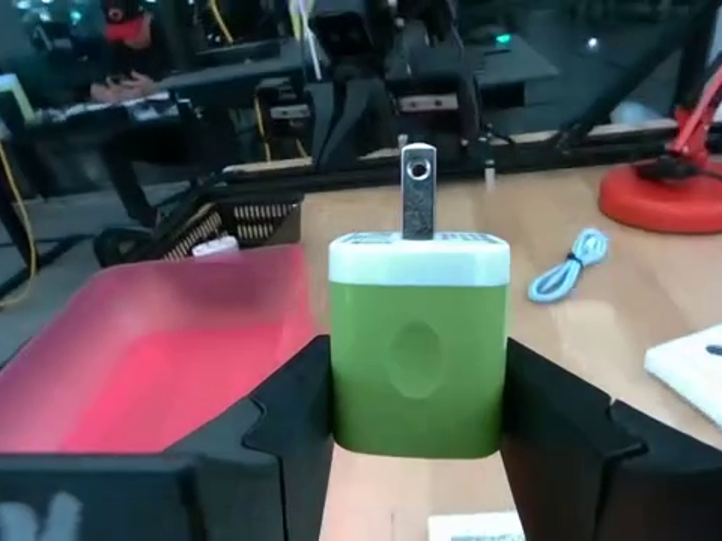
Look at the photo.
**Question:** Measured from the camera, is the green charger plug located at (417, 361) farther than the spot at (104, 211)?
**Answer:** no

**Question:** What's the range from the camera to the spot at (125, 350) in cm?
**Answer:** 42.2 cm

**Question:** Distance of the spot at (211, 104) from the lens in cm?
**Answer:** 102.3 cm

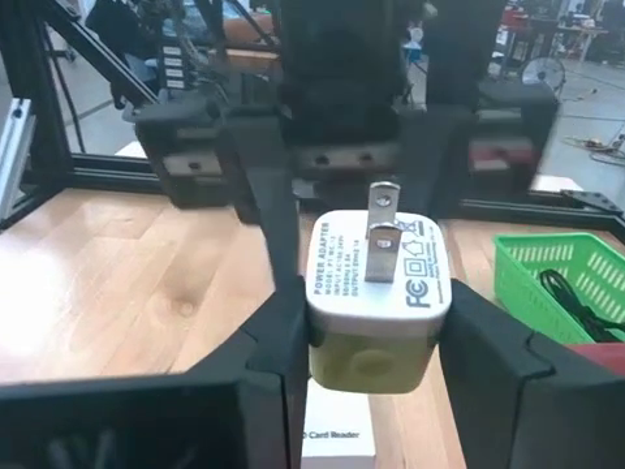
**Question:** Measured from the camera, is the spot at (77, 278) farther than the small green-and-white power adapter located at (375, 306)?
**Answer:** yes

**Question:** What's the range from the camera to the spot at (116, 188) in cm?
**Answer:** 55.0 cm

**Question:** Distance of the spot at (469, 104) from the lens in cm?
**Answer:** 17.6 cm

